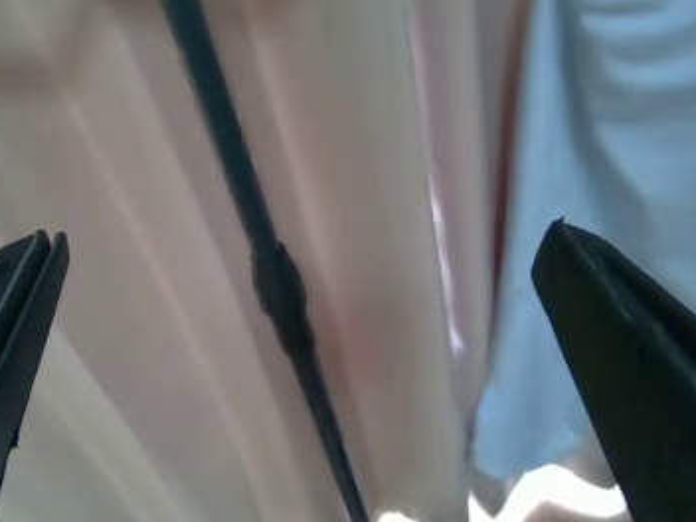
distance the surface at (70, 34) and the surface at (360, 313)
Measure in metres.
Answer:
0.43
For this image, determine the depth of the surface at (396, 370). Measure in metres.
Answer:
0.81
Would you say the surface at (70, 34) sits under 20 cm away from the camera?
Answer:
nope
